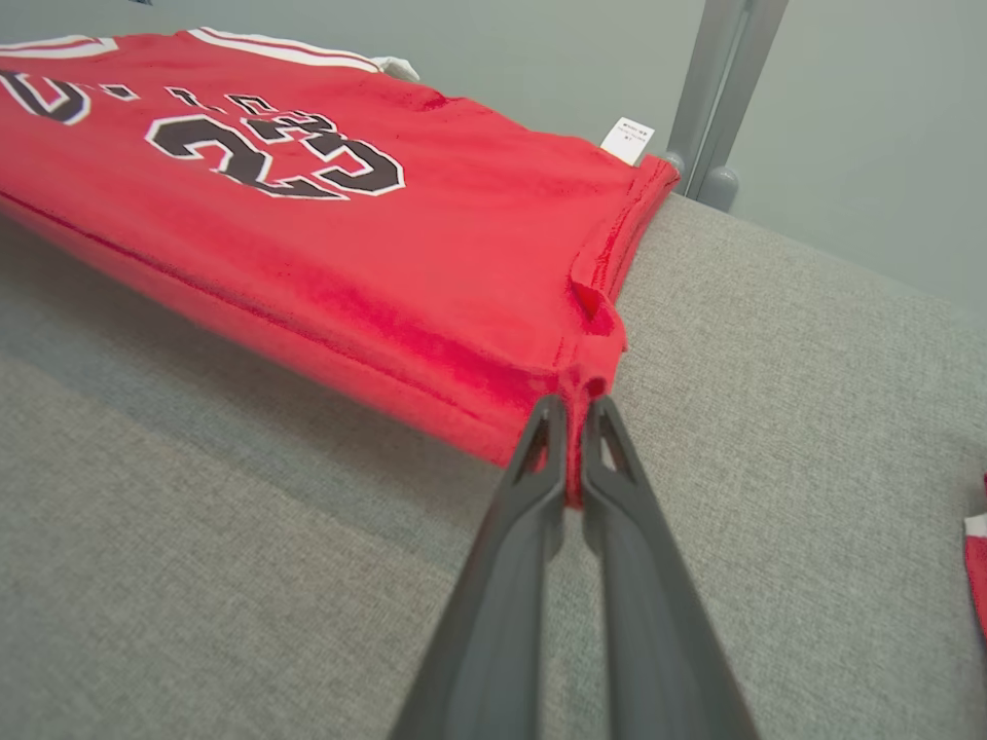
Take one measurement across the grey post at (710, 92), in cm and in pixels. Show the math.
Physical size ~ 7.2 cm
Edge pixels: (683, 85), (748, 103)
Size in pixels = sqrt((748 - 683)**2 + (103 - 85)**2) = 67 px
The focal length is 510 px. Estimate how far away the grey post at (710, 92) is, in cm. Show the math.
Distance from the camera = focal length * physical size / size in pixels = 510 * 7.2 / 67 = 54.8 cm
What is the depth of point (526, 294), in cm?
20.5
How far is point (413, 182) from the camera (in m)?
0.254
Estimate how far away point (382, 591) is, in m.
0.152
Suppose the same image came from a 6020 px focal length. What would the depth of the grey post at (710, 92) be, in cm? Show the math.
Distance from the camera = focal length * physical size / size in pixels = 6020 * 7.2 / 67 = 646.9 cm
